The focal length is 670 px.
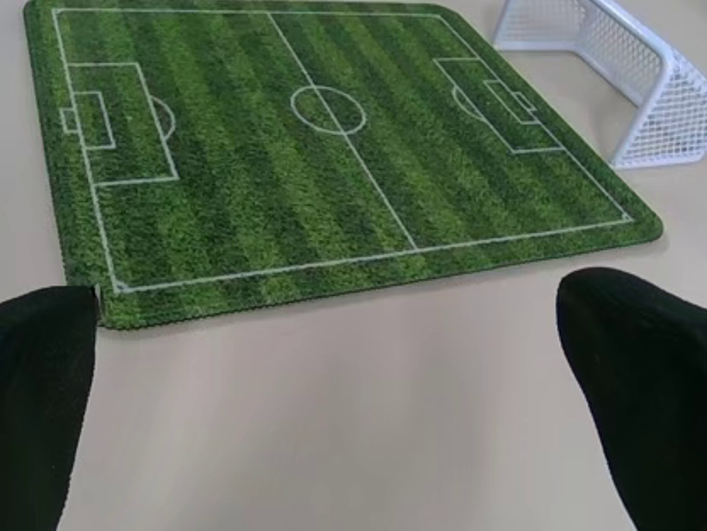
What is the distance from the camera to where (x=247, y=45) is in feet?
1.03

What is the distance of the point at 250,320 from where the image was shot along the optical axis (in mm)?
200

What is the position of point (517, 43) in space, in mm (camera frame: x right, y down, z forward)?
(91, -124, 380)

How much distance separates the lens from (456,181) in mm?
275

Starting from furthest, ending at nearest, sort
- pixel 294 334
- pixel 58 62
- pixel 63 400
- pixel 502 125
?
pixel 502 125 → pixel 58 62 → pixel 294 334 → pixel 63 400

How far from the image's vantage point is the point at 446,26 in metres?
0.38

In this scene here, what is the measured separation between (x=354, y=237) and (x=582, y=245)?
0.297 ft

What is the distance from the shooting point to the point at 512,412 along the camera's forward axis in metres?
0.20

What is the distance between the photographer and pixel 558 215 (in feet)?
0.90

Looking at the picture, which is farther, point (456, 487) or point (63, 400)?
point (456, 487)

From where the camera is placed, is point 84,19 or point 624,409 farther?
point 84,19

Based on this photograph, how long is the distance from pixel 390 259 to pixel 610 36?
23.1cm

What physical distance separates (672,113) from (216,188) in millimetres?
203

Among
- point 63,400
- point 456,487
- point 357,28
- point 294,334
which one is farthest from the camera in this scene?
point 357,28

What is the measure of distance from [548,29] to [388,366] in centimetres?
26.6

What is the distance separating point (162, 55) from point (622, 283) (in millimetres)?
252

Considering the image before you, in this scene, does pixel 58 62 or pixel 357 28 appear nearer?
pixel 58 62

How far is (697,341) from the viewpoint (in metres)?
0.07

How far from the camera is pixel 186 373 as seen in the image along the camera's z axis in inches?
7.16

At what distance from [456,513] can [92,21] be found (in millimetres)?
259

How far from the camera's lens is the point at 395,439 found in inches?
7.12

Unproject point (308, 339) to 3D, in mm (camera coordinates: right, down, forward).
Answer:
(-14, 22, 200)

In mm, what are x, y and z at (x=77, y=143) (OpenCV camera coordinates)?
(-101, -44, 237)
